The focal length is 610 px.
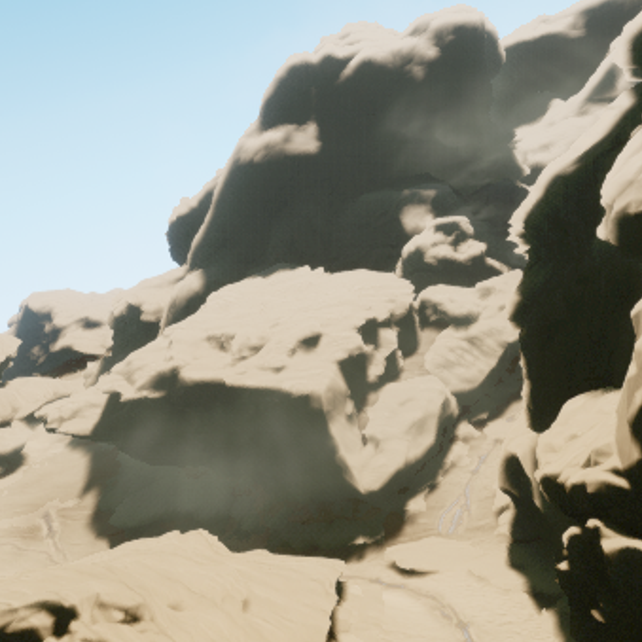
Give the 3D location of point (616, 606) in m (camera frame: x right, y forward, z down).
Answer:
(7.75, 17.50, 7.59)

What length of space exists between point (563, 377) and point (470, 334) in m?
24.9

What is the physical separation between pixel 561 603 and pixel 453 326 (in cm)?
2774

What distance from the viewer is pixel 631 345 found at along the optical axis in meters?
25.2

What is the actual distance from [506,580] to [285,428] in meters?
18.5

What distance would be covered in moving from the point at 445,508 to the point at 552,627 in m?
12.1

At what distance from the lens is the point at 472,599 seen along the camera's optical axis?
32.9 meters

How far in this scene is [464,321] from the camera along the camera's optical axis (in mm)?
54966

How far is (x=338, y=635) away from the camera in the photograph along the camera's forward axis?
29.7 m

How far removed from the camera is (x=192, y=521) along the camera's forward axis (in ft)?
187

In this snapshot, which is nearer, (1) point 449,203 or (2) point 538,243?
(2) point 538,243

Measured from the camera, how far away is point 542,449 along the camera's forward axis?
74.1ft

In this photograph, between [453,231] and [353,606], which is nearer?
[353,606]

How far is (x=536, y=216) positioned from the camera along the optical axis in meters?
29.4

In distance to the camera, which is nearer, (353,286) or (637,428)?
(637,428)

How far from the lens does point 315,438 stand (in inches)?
1772

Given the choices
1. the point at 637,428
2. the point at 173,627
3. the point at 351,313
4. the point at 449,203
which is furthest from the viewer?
the point at 449,203

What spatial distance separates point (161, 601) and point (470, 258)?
48.1 meters

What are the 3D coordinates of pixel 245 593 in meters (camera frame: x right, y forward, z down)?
(-3.45, 26.75, 11.84)

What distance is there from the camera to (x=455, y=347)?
53.0 m

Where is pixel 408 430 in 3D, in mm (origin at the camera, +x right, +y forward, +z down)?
(6058, 45414, 7886)

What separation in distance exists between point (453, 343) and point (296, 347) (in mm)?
13465

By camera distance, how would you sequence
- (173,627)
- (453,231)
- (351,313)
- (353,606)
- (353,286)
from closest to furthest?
1. (173,627)
2. (353,606)
3. (351,313)
4. (353,286)
5. (453,231)
